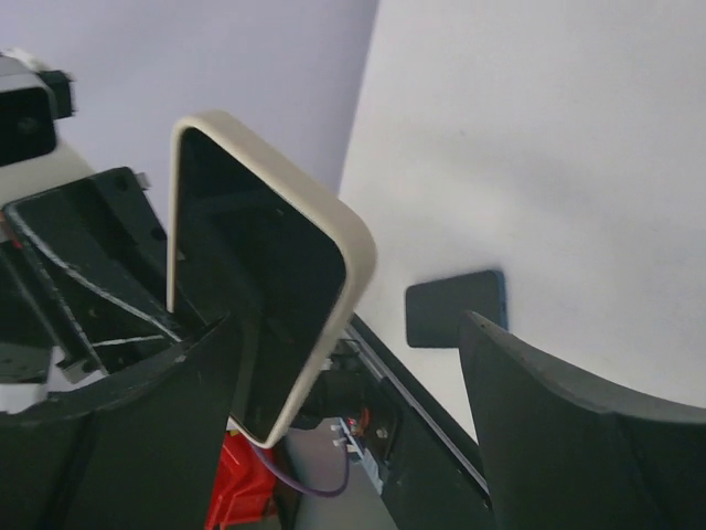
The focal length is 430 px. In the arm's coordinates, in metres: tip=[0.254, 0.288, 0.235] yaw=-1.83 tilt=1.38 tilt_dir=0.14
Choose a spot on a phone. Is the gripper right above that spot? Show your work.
Phone: at (266, 247)
Spot straight below the gripper: (350, 321)
Error right in the picture ≈ 0.008 m (measured in the arm's xy plane; from this camera angle, the point appears left of the landing spot)
Error up in the picture ≈ 0.020 m
Picture right, in the arm's axes = (cos(yaw), sin(yaw)) = (cos(-1.83), sin(-1.83)) = (-0.256, -0.967)
Picture up, in the arm's axes = (-sin(yaw), cos(yaw)) = (0.967, -0.256)
Move = error right · picture right + error up · picture up = 0.008 · (-0.256, -0.967) + 0.020 · (0.967, -0.256) = (0.017, -0.013) m
Goal = tip + move = (0.254, 0.288) + (0.017, -0.013) = (0.271, 0.275) m
Distance to move = √(0.017² + (-0.013)²) = 0.021 m
Lined up (within 0.02 m)? 0.021 ≥ 0.02, so no
